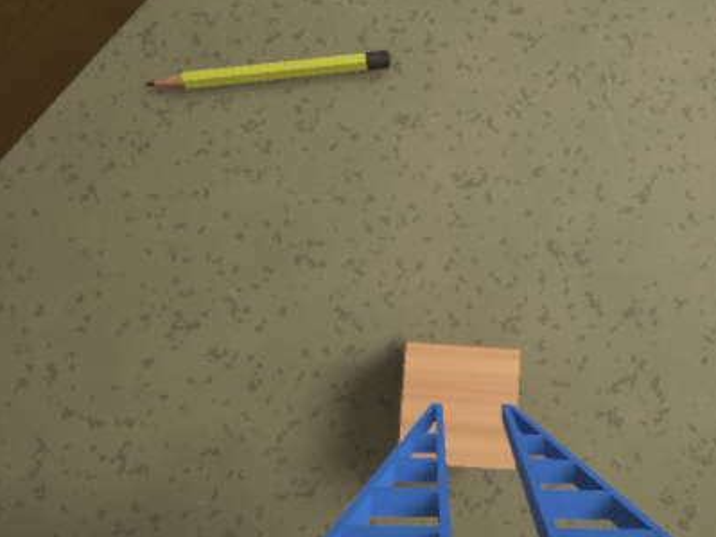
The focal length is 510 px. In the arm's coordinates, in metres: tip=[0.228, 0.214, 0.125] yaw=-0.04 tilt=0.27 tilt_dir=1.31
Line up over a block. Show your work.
Block: pixel (463, 397)
Spot straight below the gripper: (449, 387)
Offset right in the image ≈ 0.005 m
Offset up in the image ≈ -0.004 m
Image right, in the arm's axes = (cos(yaw), sin(yaw)) = (cos(-0.04), sin(-0.04)) = (0.999, -0.040)
Image up, in the arm's axes = (-sin(yaw), cos(yaw)) = (0.040, 0.999)
Move = offset right × image right + offset up × image up = 0.005 × (0.999, -0.040) + (-0.004) × (0.040, 0.999) = (0.005, -0.004) m
New position = tip + move = (0.228, 0.214) + (0.005, -0.004) = (0.233, 0.210) m
Distance to move = √(0.005² + (-0.004)²) = 0.006 m
Lined up before the move (within 0.02 m)? 0.006 < 0.02, so yes
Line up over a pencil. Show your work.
Pencil: pixel (277, 70)
Spot straight below the gripper: (449, 387)
Offset right in the image ≈ -0.088 m
Offset up in the image ≈ 0.157 m
Image right, in the arm's axes = (cos(yaw), sin(yaw)) = (cos(-0.04), sin(-0.04)) = (0.999, -0.040)
Image up, in the arm's axes = (-sin(yaw), cos(yaw)) = (0.040, 0.999)
Move = offset right × image right + offset up × image up = -0.088 × (0.999, -0.040) + 0.157 × (0.040, 0.999) = (-0.082, 0.160) m
New position = tip + move = (0.228, 0.214) + (-0.082, 0.160) = (0.146, 0.374) m
Distance to move = √((-0.082)² + 0.160²) = 0.180 m
Lined up before the move (within 0.02 m)? 0.180 ≥ 0.02, so no
